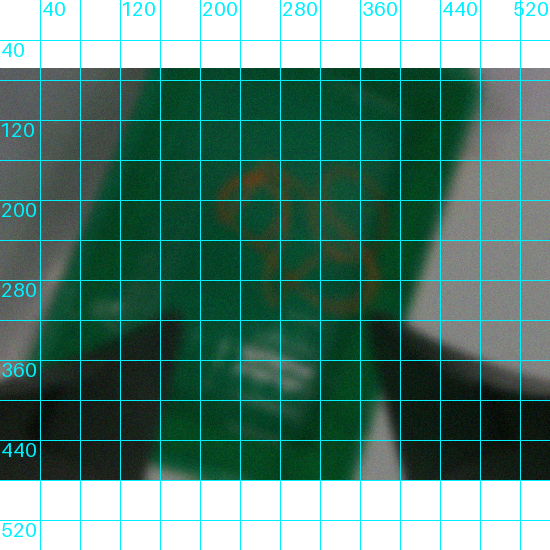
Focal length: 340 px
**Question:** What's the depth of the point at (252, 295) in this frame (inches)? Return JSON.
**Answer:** {"result_in": 12.1}

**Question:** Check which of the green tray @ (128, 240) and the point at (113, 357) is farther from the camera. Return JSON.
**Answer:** {"result": "green tray @ (128, 240)"}

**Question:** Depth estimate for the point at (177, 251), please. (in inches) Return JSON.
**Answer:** {"result_in": 12.0}

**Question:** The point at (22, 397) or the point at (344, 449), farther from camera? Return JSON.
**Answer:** {"result": "point at (344, 449)"}

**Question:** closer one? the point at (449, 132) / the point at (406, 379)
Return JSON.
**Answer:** {"result": "point at (406, 379)"}

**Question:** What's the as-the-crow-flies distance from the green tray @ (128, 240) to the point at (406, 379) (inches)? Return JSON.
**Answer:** {"result_in": 9.8}

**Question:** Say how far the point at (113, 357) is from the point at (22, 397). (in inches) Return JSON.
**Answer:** {"result_in": 1.3}

